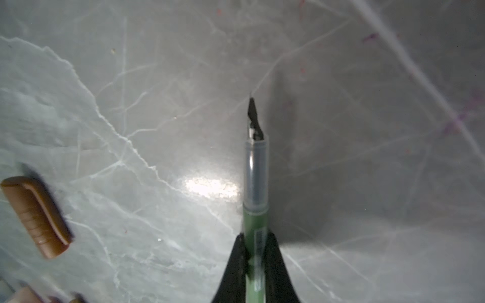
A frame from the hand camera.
Q1. Find: distance between gripper tips and the green pen at [253, 280]. Answer in mm. Format: JSON
A1. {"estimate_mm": 16}

